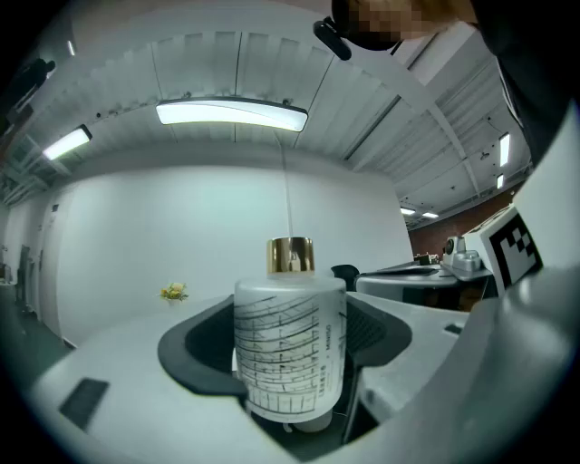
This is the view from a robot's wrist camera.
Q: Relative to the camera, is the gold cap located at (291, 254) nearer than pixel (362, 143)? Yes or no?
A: yes
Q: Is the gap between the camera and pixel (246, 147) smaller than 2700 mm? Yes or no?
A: yes
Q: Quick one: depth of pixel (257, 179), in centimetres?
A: 127.8 cm
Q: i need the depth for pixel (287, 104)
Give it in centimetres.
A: 105.5 cm
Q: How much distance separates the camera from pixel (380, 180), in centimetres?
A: 189.4 cm
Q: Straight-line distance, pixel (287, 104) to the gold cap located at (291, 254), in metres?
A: 1.590 m
